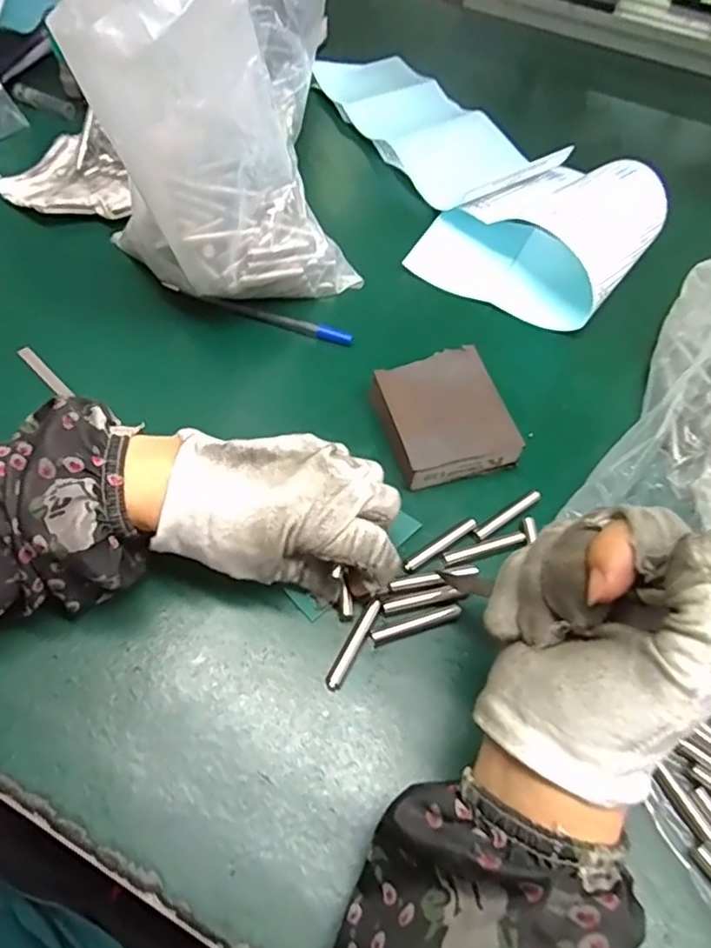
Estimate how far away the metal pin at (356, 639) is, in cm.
31.0
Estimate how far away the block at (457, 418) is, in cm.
37.5
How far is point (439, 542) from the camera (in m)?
0.34
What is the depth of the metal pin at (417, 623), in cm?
31.6
